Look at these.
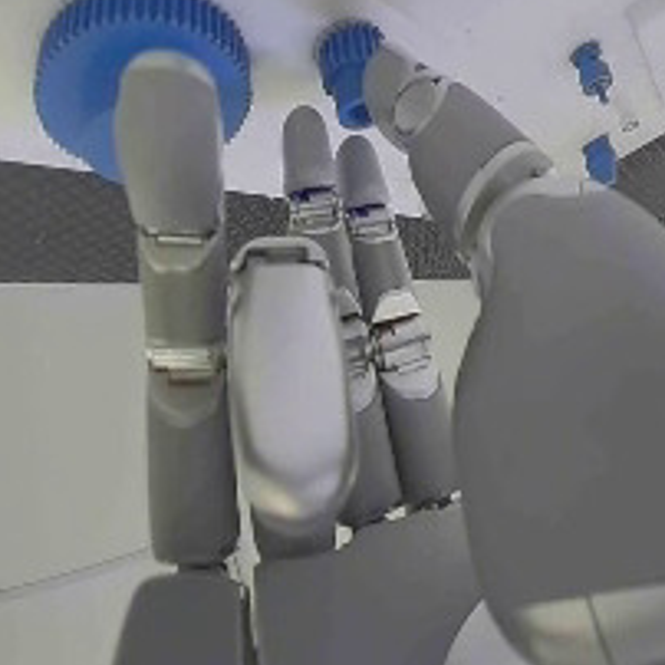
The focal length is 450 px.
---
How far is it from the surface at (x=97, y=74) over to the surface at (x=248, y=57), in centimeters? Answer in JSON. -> {"answer_cm": 4.5}
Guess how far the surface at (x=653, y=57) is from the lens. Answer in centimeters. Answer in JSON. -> {"answer_cm": 14.1}
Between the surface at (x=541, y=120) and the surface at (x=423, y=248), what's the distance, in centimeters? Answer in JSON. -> {"answer_cm": 16.5}
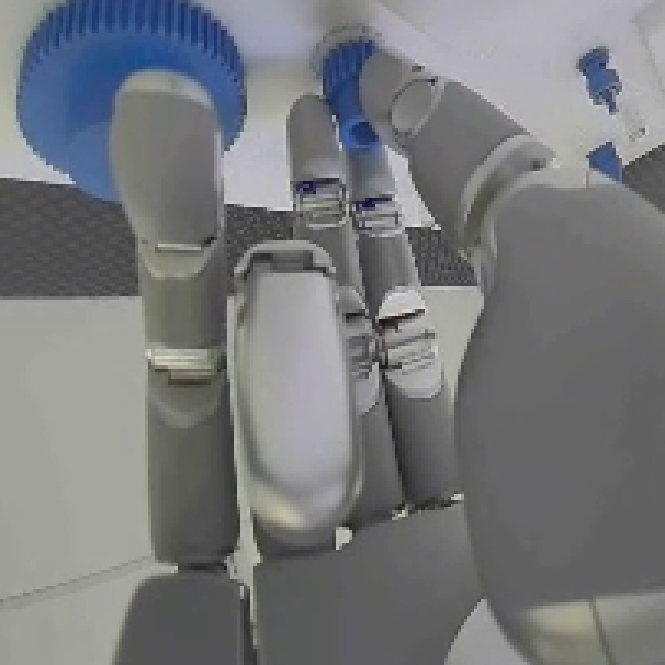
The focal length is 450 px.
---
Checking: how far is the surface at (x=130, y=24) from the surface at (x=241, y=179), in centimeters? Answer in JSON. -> {"answer_cm": 9.2}
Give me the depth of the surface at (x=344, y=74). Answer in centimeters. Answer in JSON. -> {"answer_cm": 11.4}
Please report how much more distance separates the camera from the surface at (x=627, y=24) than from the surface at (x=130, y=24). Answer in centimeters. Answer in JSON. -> {"answer_cm": 3.4}
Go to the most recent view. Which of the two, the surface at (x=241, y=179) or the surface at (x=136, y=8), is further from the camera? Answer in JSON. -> {"answer": "surface at (x=241, y=179)"}
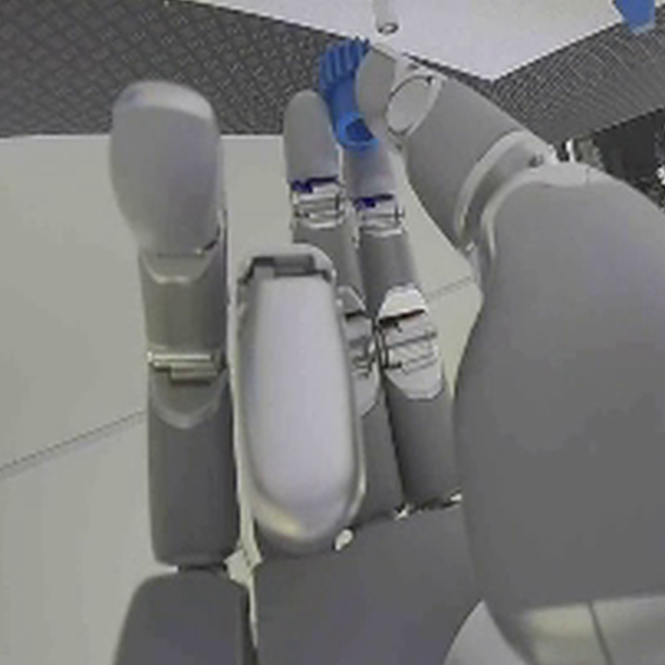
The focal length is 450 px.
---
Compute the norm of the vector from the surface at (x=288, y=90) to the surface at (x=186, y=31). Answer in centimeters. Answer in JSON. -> {"answer_cm": 9.3}
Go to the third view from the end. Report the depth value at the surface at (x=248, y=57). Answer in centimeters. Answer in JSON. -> {"answer_cm": 12.5}
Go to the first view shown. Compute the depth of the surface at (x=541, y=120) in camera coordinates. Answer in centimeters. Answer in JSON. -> {"answer_cm": 19.6}
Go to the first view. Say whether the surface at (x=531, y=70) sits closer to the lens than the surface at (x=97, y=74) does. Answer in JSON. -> {"answer": false}
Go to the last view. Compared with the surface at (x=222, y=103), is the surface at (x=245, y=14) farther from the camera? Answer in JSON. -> {"answer": false}
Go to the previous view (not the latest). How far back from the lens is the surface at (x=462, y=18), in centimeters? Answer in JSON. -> {"answer_cm": 10.1}
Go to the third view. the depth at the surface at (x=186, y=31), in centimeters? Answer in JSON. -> {"answer_cm": 16.6}
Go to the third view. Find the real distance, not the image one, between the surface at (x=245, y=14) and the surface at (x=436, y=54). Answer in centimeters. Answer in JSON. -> {"answer_cm": 11.5}
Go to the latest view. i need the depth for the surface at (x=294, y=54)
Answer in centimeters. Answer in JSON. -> {"answer_cm": 21.0}
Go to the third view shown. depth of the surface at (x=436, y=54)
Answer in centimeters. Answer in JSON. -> {"answer_cm": 22.5}
